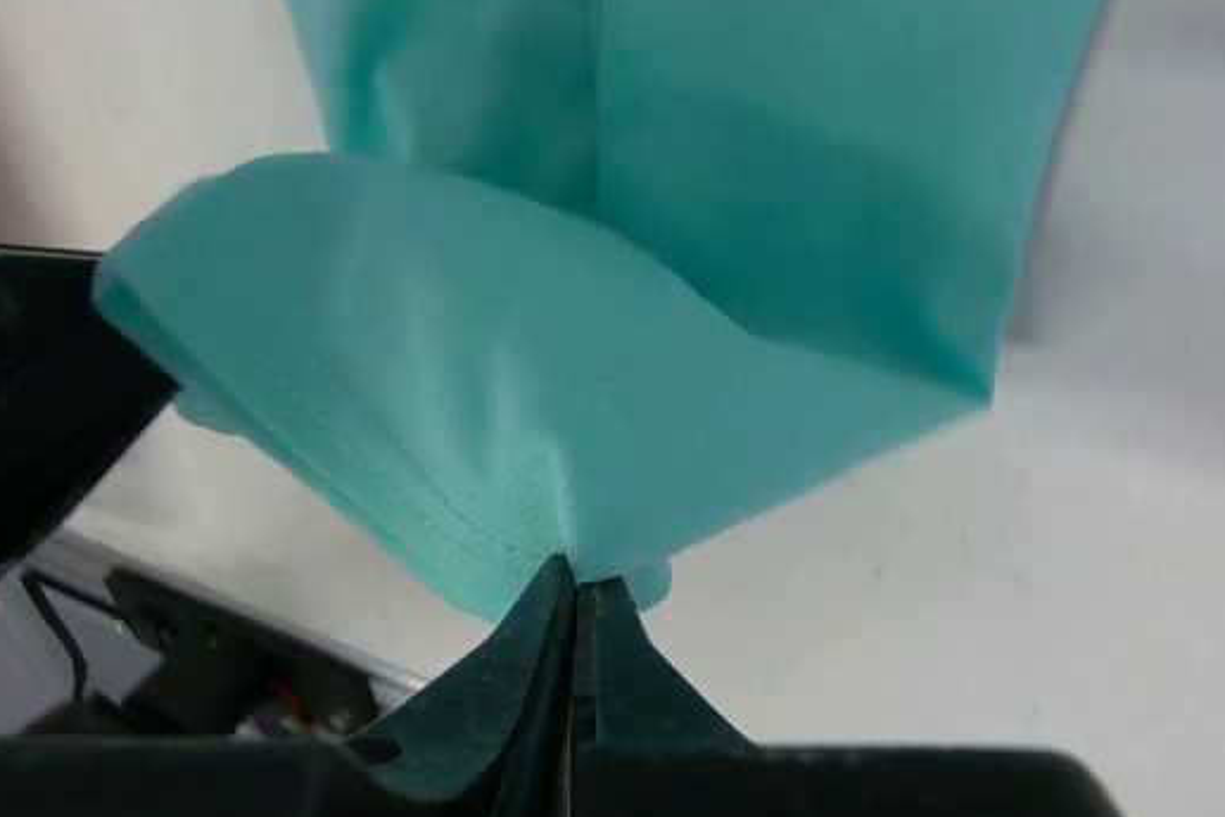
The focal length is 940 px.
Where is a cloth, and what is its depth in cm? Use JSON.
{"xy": [703, 105], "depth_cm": 23.4}
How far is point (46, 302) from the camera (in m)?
0.182
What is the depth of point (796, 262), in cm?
24.6
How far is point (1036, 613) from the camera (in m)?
0.294
